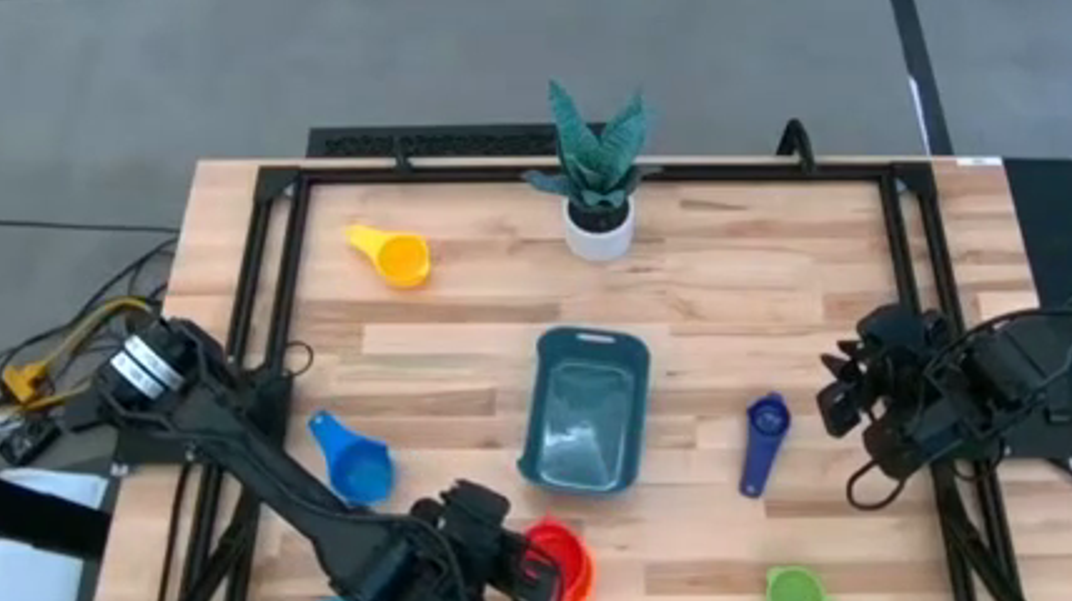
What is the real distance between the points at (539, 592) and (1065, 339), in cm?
52.6
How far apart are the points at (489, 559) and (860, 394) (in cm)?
41.5
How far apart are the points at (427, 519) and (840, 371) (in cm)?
46.6
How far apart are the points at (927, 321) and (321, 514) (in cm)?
63.6
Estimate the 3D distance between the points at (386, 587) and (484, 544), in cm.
12.6
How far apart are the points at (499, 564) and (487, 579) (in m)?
0.028
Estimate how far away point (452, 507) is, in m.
0.796
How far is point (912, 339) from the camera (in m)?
0.808
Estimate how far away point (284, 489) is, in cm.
64.3
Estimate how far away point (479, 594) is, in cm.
79.3
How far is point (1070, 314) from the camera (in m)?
0.701
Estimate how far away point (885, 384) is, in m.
0.824
